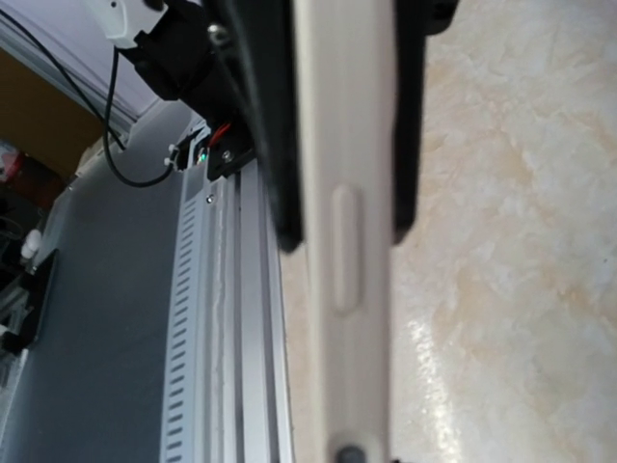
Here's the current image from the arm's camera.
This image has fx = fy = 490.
how far away is pixel (54, 79) from the camera in this shot
Measure in centimetres. Digits only.
69
Which is at a greater distance from the camera, pixel (147, 281) or pixel (202, 327)?
pixel (147, 281)
in the picture how much farther away pixel (84, 342) is than pixel (542, 335)
Measure in centimetres. Digits only.
30
What is the depth value of pixel (105, 248) in centimetres? Digits only.
61
How far away from the viewer does pixel (32, 396) sit in centimetres? Digits only.
55
How far would I have to move to get from pixel (54, 79) to pixel (32, 396) in a straight line in centimetres? Digits only.
46
Give an estimate of the distance between pixel (84, 342) and pixel (105, 248). Measure in centimetres. Digits only.
14
Please estimate how far pixel (147, 281) lies from pixel (542, 335). Measure in centimetres. Digits only.
39
